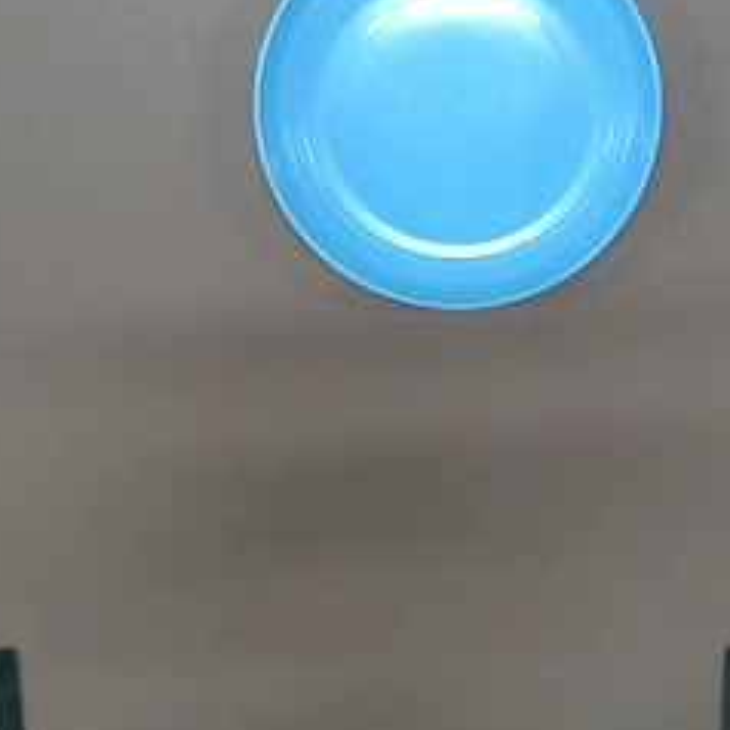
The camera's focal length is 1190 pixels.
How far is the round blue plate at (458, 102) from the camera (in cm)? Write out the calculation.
Physical span ≈ 19.9 cm
Edges: (253, 107), (664, 107)
Span in the image = 664 - 253 = 411 px
Depth = focal length * physical span / span in the image = 1190 * 19.9 / 411 = 57.6 cm
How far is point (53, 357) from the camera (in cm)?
61.6
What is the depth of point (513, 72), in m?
0.592
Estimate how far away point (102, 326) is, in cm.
61.4
